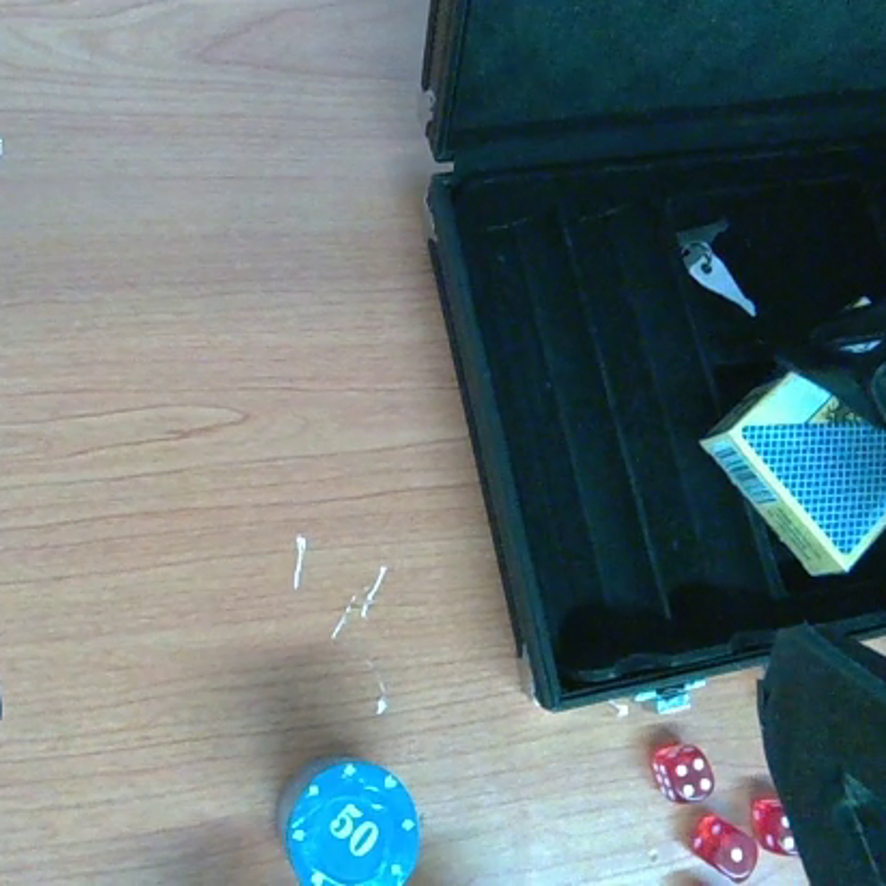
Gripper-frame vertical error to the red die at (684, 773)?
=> Down: 18.2cm.
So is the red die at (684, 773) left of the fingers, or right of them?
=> right
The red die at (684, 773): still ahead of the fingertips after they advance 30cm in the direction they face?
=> No.
